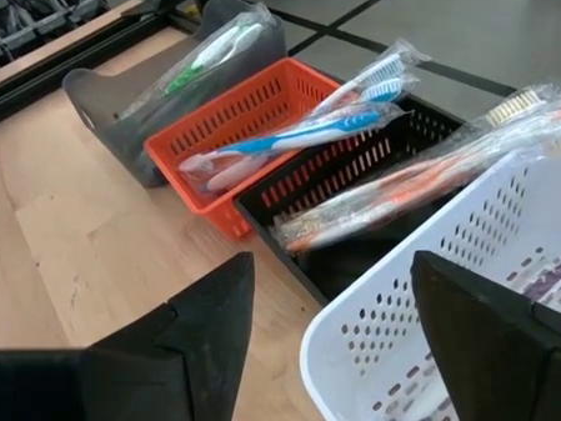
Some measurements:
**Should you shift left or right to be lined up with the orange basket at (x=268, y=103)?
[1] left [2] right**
1

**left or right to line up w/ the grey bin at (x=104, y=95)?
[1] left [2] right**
1

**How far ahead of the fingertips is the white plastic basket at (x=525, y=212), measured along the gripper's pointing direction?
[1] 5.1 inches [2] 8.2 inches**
1

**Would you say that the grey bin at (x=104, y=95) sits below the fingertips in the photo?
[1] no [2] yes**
1

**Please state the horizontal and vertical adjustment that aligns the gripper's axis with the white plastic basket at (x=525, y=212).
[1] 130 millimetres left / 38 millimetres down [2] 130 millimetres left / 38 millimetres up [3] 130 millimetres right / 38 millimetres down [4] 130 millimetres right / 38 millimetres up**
3

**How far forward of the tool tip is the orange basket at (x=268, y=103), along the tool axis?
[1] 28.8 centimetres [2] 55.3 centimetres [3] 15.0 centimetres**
1

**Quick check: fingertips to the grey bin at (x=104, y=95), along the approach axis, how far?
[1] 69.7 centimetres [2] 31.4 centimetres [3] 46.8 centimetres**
2

